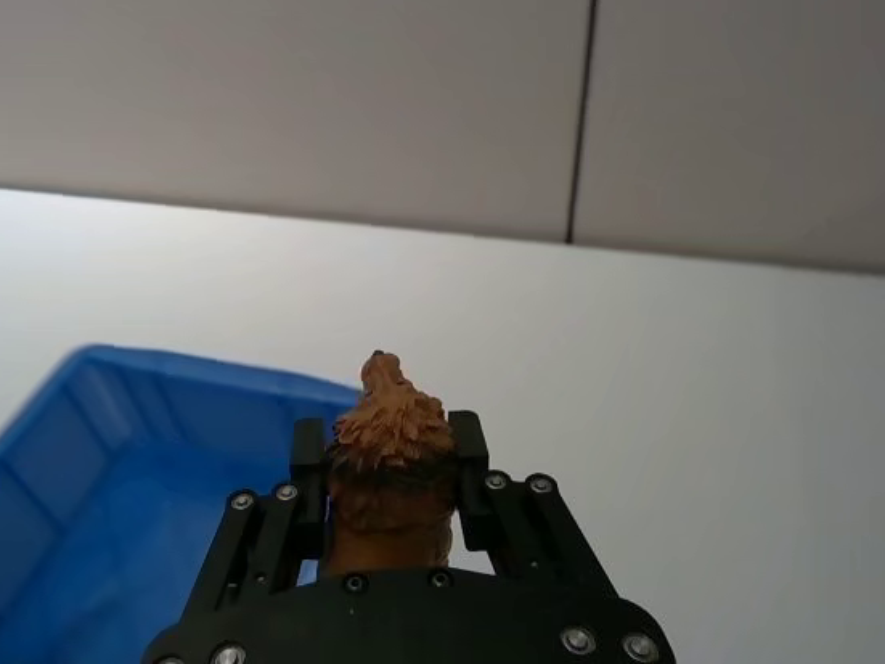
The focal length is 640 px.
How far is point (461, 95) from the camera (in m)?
0.430
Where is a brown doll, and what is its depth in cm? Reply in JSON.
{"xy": [391, 454], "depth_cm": 15.0}
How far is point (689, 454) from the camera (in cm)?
32.7
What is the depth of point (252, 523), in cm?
14.1
